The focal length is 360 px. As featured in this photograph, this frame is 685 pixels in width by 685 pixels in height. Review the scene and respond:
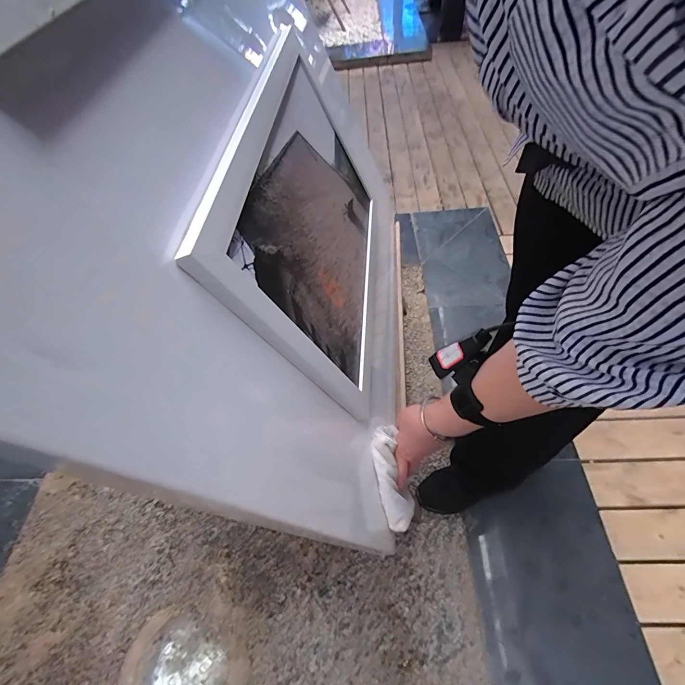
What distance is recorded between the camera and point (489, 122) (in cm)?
182.1

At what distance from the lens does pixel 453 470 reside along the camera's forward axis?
2.760 ft

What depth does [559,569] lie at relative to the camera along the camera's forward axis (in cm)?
74.9

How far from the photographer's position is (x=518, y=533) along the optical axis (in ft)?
2.595

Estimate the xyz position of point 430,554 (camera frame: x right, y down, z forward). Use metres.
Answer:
(0.193, 0.467, 0.796)

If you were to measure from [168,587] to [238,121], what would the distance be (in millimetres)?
909

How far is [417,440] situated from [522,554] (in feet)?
1.720

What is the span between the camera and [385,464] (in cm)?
49.1

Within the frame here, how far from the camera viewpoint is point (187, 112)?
319mm

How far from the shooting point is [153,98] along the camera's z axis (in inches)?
11.03

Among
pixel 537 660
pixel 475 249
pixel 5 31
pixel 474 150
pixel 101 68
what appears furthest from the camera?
pixel 474 150

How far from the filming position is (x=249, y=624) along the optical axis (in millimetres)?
746

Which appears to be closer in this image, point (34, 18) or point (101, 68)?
point (34, 18)

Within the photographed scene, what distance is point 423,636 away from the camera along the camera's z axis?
717 mm

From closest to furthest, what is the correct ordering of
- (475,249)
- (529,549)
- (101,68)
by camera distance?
(101,68) → (529,549) → (475,249)

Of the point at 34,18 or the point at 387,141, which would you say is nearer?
the point at 34,18

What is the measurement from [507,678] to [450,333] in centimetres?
80.1

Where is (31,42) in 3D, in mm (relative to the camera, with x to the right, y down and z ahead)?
(-158, -153, 184)

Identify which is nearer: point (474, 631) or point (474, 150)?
point (474, 631)

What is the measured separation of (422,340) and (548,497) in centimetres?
51.0

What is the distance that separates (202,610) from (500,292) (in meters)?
1.159

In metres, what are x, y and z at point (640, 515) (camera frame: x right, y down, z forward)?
(0.688, 0.399, 0.833)

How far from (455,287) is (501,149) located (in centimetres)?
99.6
